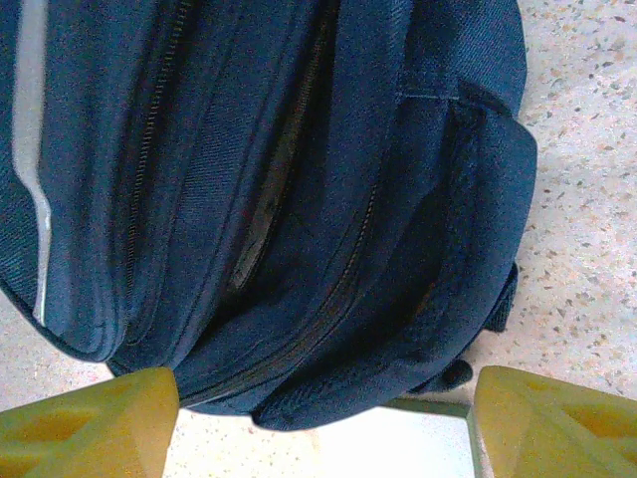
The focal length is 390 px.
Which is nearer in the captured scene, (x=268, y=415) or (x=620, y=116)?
(x=620, y=116)

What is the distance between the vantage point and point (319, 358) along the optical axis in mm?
155

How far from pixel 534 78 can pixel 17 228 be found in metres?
0.210

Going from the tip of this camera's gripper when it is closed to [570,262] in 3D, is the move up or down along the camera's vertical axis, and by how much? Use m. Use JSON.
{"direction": "up", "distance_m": 0.027}

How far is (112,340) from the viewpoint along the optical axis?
166 mm

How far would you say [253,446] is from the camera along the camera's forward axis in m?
0.239

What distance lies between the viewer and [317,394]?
15.5 cm

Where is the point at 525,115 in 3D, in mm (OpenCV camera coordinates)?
(79, -49, 149)

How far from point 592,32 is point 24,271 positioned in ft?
0.779

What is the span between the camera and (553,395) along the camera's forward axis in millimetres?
73

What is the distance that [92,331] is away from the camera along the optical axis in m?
0.167

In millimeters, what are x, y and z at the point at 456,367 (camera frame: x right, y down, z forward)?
(58, 54, 166)

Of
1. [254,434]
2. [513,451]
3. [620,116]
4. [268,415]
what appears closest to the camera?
[513,451]

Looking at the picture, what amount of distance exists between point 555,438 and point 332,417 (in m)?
0.110

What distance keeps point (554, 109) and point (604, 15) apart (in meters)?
0.033

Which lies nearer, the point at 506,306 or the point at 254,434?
the point at 506,306

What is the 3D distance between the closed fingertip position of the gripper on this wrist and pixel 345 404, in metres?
0.069

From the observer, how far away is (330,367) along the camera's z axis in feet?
0.508

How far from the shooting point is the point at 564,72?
0.464ft

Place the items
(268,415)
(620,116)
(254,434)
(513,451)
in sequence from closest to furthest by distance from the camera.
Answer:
(513,451)
(620,116)
(268,415)
(254,434)

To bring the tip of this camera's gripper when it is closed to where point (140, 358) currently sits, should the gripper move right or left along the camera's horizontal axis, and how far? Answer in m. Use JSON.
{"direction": "left", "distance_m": 0.083}

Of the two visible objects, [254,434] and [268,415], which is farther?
[254,434]

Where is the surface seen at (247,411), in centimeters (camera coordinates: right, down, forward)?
(-3.1, 7.3, 16.8)

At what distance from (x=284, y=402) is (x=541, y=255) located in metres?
0.119

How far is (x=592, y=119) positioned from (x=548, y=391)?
0.111m

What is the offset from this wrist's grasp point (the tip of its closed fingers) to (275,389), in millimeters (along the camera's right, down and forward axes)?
(-20, 27, 70)

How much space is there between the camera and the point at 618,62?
0.134 metres
